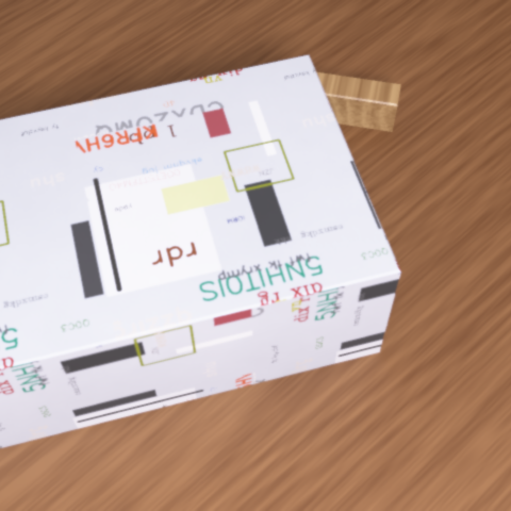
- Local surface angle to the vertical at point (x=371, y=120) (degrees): 0
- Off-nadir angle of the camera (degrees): 32
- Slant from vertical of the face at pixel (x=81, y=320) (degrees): 90
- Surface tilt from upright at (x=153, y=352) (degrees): 0
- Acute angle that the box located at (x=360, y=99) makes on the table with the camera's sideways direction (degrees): 12
